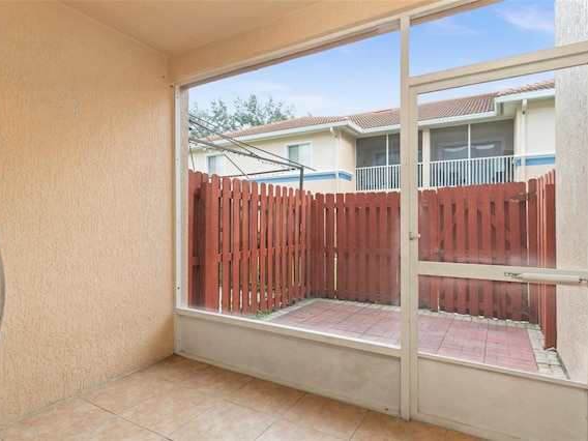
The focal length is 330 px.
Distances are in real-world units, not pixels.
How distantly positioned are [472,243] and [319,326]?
139 centimetres

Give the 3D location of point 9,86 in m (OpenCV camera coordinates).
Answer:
(-1.67, -0.79, 2.01)

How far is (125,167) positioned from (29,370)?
1.48m

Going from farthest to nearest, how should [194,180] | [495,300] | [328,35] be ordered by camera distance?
[194,180] > [328,35] > [495,300]

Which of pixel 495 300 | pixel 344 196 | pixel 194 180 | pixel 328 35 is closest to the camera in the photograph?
pixel 495 300

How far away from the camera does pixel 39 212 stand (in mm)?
2151

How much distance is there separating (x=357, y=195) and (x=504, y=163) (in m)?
2.46

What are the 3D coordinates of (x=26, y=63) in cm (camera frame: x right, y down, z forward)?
(-163, -96, 208)

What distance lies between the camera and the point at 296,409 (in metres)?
2.11

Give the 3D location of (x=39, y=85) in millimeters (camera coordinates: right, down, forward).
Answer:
(-1598, -852, 2143)

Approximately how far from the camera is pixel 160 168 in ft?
9.52

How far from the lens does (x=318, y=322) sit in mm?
3113

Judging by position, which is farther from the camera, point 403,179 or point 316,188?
point 316,188

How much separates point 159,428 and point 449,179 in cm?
226

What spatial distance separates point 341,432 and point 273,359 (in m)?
0.76

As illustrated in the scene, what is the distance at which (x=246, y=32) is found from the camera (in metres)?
2.54

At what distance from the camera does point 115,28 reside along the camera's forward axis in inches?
99.9

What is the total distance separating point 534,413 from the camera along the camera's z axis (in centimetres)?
164

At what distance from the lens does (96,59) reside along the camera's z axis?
8.02 feet

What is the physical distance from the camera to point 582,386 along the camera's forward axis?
5.06ft

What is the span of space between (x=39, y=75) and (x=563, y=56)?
2.98 meters

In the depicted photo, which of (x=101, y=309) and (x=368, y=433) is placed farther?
(x=101, y=309)

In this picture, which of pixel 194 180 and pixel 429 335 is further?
pixel 194 180
